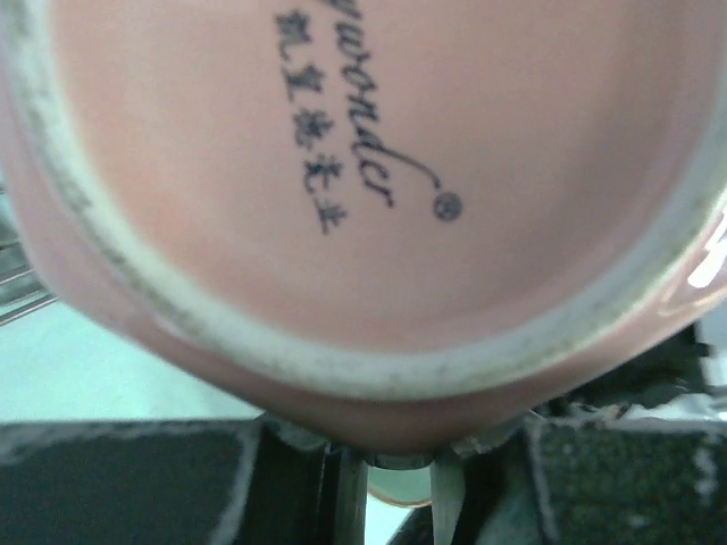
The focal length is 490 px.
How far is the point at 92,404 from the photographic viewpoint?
279 millimetres

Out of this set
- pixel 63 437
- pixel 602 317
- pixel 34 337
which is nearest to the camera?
pixel 63 437

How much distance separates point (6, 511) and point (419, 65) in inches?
2.38

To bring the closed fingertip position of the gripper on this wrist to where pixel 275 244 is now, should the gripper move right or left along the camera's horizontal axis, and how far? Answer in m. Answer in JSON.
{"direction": "left", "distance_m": 0.024}

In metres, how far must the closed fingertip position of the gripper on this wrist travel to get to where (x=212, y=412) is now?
0.206

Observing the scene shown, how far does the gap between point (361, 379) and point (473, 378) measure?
15 mm

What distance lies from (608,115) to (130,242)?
0.064m

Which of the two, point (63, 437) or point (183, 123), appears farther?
point (183, 123)

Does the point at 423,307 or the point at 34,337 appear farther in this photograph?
the point at 34,337

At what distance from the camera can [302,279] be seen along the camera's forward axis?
2.64 inches

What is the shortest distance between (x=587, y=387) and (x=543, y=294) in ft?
1.638

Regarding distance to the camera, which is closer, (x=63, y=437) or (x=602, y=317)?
(x=63, y=437)

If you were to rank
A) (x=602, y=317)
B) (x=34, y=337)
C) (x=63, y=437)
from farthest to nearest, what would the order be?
(x=34, y=337)
(x=602, y=317)
(x=63, y=437)

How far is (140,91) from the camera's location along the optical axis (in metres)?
0.065

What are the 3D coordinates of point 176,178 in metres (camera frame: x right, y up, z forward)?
(-0.024, 0.012, 0.066)

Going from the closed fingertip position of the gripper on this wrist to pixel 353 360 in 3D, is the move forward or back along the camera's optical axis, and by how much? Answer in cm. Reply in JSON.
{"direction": "back", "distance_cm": 8.6}

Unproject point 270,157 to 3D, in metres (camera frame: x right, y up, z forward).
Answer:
(-0.012, 0.015, 0.066)

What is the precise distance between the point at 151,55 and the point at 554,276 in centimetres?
6.0

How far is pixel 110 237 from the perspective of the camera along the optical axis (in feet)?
0.209

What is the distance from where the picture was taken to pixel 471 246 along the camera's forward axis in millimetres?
66

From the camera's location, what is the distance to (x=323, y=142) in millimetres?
66

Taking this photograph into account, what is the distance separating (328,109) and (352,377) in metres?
0.035

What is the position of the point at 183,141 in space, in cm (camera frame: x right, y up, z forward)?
(-2.3, 1.7, 6.6)

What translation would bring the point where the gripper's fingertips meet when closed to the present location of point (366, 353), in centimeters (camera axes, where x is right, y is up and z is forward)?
(-1.2, 0.8, -8.5)

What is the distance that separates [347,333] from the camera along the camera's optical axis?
65 millimetres

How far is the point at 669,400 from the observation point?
1.423ft

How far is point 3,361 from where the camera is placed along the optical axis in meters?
0.265
